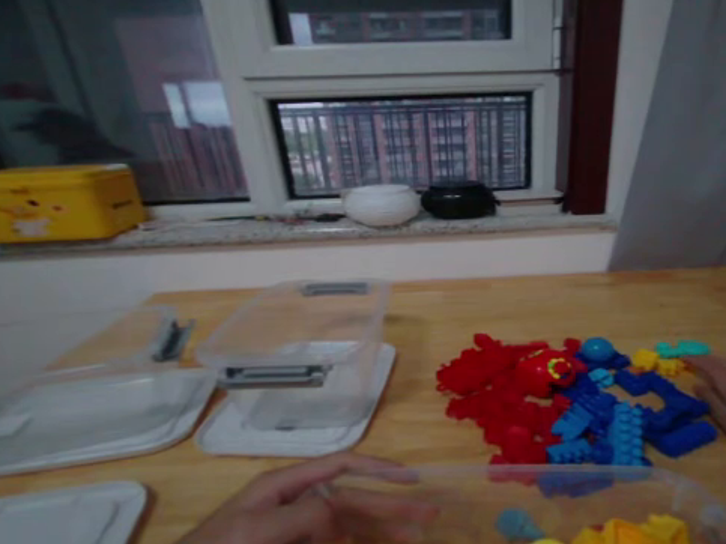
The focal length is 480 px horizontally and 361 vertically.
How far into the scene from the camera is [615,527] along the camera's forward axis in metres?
0.27

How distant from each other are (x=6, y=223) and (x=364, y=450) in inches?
30.97

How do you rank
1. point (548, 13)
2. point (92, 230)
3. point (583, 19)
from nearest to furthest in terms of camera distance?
point (583, 19), point (548, 13), point (92, 230)

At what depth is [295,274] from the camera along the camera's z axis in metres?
0.89

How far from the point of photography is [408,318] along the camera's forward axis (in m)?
0.76

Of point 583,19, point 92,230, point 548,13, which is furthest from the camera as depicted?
point 92,230

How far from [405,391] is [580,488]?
0.22 meters

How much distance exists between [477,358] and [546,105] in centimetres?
65.2

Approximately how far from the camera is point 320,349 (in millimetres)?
675

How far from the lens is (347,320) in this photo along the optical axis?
2.295 feet

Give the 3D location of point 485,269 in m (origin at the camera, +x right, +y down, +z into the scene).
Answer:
(0.232, -0.005, 0.885)

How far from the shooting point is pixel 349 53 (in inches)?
32.88

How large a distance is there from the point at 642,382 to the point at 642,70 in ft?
2.08

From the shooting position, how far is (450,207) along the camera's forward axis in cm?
85.8

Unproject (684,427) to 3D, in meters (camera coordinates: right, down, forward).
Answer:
(0.302, 0.197, 0.418)

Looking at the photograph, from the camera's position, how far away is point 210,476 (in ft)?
1.54

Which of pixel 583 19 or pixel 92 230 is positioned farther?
pixel 92 230

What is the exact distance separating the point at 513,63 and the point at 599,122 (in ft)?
0.74

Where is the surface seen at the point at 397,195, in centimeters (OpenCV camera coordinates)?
(6.4, -18.2, 85.6)

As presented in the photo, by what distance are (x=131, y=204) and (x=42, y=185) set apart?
0.447 ft

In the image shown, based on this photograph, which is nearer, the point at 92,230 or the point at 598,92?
the point at 598,92

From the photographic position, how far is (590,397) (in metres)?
0.48
